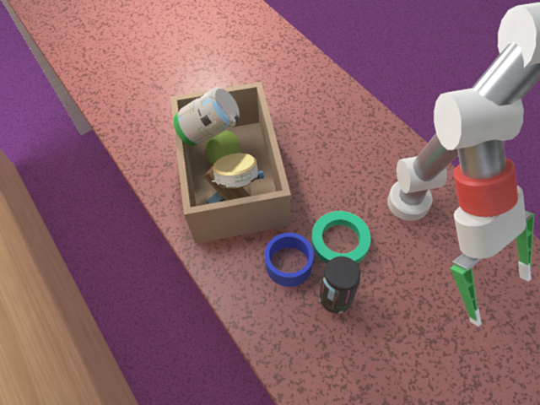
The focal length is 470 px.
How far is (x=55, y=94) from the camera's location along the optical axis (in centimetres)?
225.8

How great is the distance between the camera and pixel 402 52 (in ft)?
7.66

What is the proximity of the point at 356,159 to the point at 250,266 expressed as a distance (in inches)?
13.75

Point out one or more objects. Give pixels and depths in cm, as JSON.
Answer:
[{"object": "can", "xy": [235, 170], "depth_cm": 86.4}, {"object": "jar", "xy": [339, 284], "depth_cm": 76.2}]

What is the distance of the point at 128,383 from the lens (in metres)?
1.55

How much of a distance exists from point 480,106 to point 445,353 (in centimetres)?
49.9

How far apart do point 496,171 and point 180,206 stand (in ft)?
2.13

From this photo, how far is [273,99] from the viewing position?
3.784 ft

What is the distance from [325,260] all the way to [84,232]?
126.9 cm

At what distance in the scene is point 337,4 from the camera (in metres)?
2.55

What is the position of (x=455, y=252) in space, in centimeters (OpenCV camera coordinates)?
(36.8, 10.0, 92.4)

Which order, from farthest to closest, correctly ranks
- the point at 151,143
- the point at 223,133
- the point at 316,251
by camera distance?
the point at 151,143 → the point at 223,133 → the point at 316,251

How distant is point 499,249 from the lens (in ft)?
1.94

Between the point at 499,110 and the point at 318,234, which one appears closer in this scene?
the point at 499,110

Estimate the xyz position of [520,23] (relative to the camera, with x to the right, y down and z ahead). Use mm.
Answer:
(258, -185, 480)

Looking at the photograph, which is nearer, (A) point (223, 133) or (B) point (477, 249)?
(B) point (477, 249)

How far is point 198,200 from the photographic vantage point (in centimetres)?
100.4

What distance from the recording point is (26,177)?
200.6 cm
